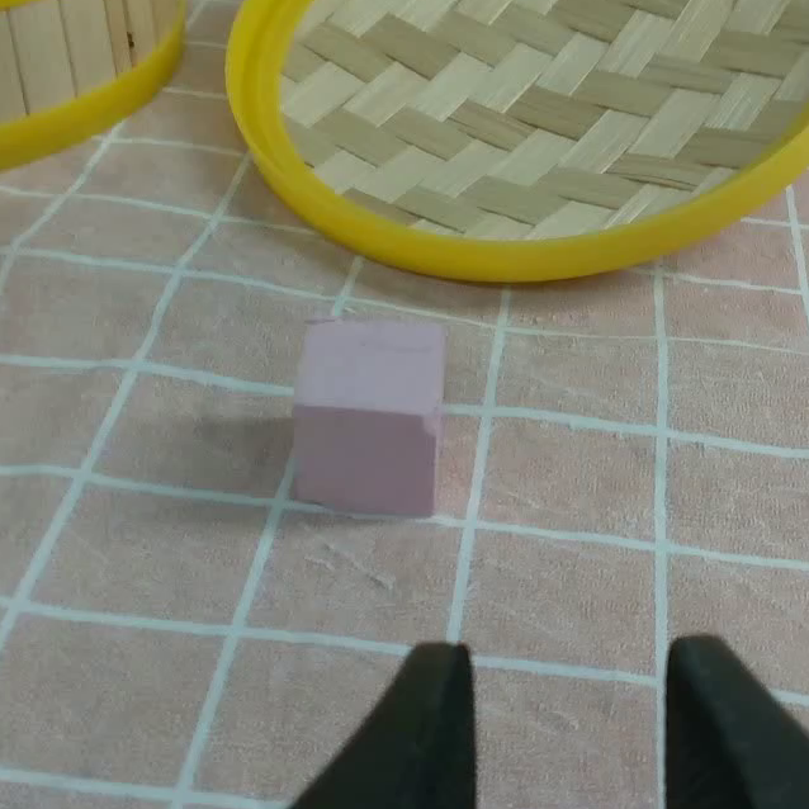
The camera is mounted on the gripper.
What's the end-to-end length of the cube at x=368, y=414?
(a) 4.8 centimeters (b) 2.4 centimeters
a
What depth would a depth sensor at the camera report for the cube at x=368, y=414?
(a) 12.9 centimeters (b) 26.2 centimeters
b
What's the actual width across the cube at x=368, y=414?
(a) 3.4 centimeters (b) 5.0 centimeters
a
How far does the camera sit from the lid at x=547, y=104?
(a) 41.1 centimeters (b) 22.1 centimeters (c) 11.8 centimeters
a
